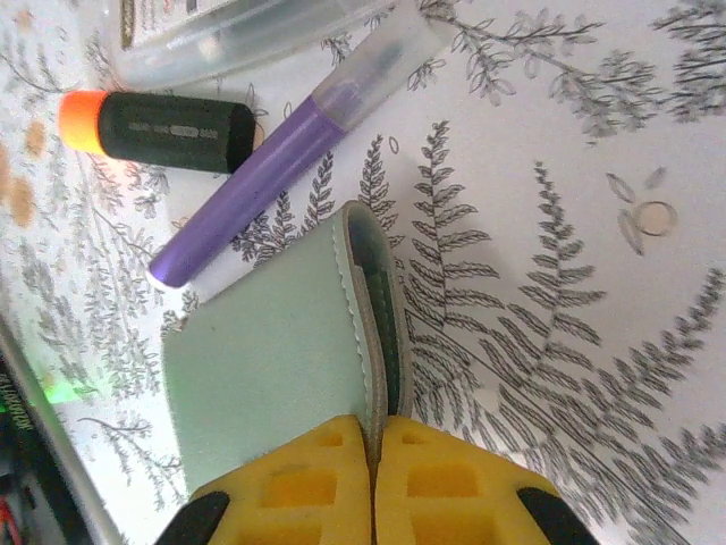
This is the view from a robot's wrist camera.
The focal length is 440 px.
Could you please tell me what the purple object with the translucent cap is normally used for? It looks like a pen or marker, which is normally used for writing or drawing.
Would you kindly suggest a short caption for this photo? Gripper grasping an item on a patterned tabletop
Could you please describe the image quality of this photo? Slightly soft and grainy
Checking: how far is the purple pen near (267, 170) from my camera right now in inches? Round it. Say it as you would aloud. five inches
